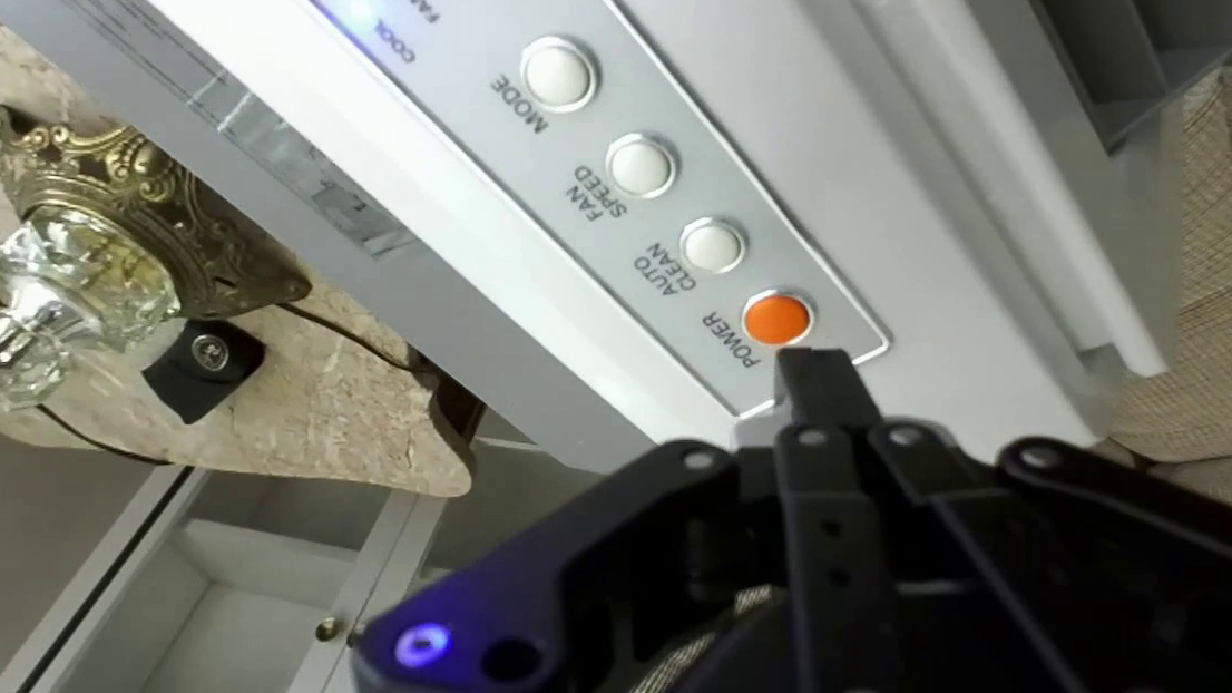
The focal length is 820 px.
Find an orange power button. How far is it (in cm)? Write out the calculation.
Position in the image: (776, 319)
Edge pixels: (743, 311), (812, 328)
Apparent size = sqrt((812 - 743)^2 + (328 - 311)^2) = 71 px
Real size ≈ 1.7 cm
Depth = focal length * real size / apparent size = 820 * 1.7 / 71 = 19.6 cm
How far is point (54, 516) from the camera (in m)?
1.31
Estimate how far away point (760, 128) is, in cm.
16.9
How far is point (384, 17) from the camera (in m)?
0.16
